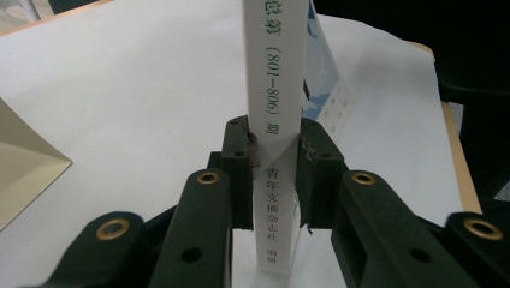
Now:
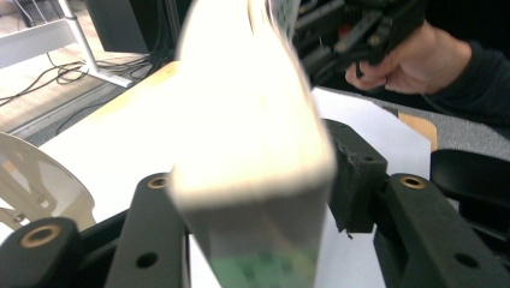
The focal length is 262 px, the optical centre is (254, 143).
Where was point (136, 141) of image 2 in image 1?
[76, 44]
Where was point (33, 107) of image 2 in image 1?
out of view
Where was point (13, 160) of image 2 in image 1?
out of view
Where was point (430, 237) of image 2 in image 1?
on the gripper
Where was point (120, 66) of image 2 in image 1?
hidden
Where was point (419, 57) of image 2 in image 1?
out of view
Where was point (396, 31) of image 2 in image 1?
out of view
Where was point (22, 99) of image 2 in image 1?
out of view
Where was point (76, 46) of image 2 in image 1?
[21, 14]
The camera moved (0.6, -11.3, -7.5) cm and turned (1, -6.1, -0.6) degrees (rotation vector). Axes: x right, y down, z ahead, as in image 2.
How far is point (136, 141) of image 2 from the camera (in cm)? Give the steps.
Match in image 1: (76, 44)
Lens distortion: small
With the camera's turn undone = (76, 44) rotated by (-1, 6.1, 0.6) degrees = (116, 54)
Shift in y = 54 − 141 = -87 px
Pixels from centre = 54 − 143 = -89 px
Depth = (focal length × move down − pixels from centre × move ahead) ÷ shift = (262 × (-11.3) − (-89) × (-7.5)) ÷ (-87) = (-2960.6 − 667.5) ÷ (-87) = -3628.1 ÷ (-87) = 41.7 cm
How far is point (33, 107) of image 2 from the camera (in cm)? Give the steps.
Match in image 1: out of view, so can't triangulate
Estimated depth ≈ 161.4 cm
